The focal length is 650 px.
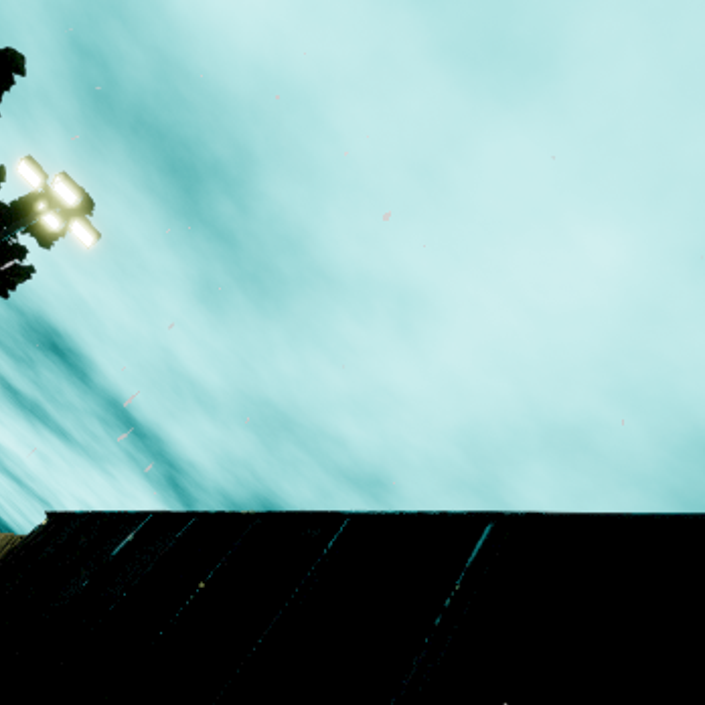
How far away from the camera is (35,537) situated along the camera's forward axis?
9906 mm

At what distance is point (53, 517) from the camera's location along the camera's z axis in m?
10.4

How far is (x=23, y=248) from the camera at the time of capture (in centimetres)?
3566

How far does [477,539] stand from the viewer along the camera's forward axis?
2.99 metres

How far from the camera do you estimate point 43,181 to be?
53.5ft
